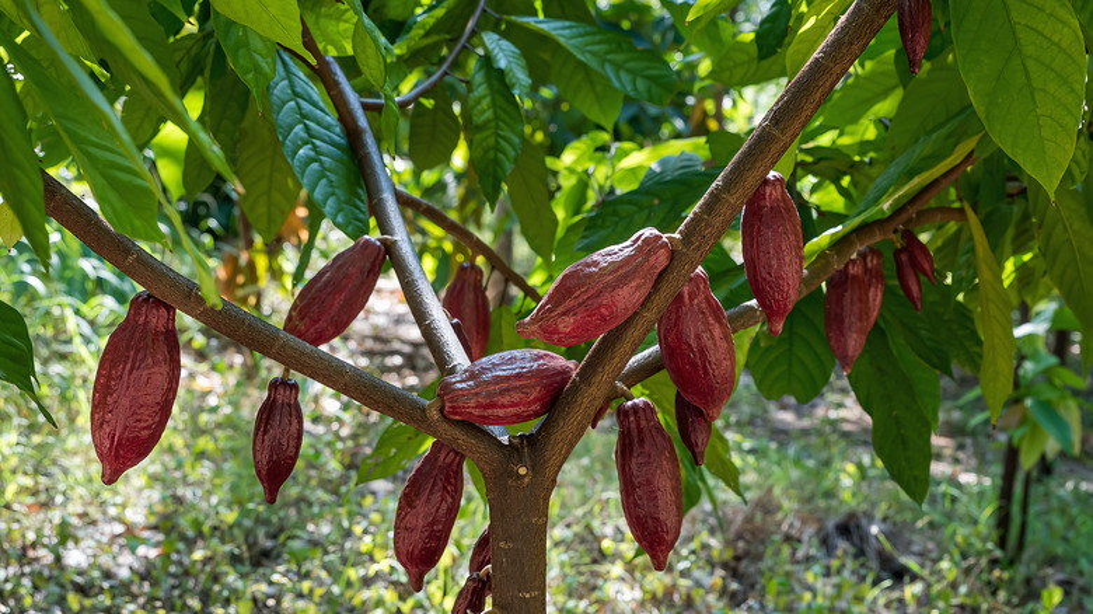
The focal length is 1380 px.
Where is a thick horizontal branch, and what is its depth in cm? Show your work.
Pixel: (248, 323)
Endpoints: (46, 209), (475, 449)
Size in pixels = sqrt((475 - 46)^2 + (449 - 209)^2) = 492 px
Real size ≈ 42.1 cm
Depth = focal length * real size / size in pixels = 1380 * 42.1 / 492 = 118.1 cm
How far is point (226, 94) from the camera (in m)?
1.73
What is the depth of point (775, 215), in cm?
122.7
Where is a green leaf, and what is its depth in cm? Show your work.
Pixel: (992, 324)
Endpoints: (964, 203), (995, 419)
Size in pixels = sqrt((995 - 964)^2 + (419 - 203)^2) = 218 px
Real size ≈ 24.1 cm
Depth = focal length * real size / size in pixels = 1380 * 24.1 / 218 = 152.6 cm
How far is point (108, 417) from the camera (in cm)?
121.8
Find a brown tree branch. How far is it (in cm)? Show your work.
Pixel: (467, 240)
Endpoints: (397, 189), (541, 296)
Size in pixels = sqrt((541 - 397)^2 + (296 - 189)^2) = 179 px
Real size ≈ 22.3 cm
Depth = focal length * real size / size in pixels = 1380 * 22.3 / 179 = 171.9 cm
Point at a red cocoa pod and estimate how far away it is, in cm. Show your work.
Pixel: (135, 386)
Endpoints: (112, 482), (154, 297)
Size in pixels = sqrt((154 - 112)^2 + (482 - 297)^2) = 190 px
Real size ≈ 16.8 cm
Depth = focal length * real size / size in pixels = 1380 * 16.8 / 190 = 122.0 cm
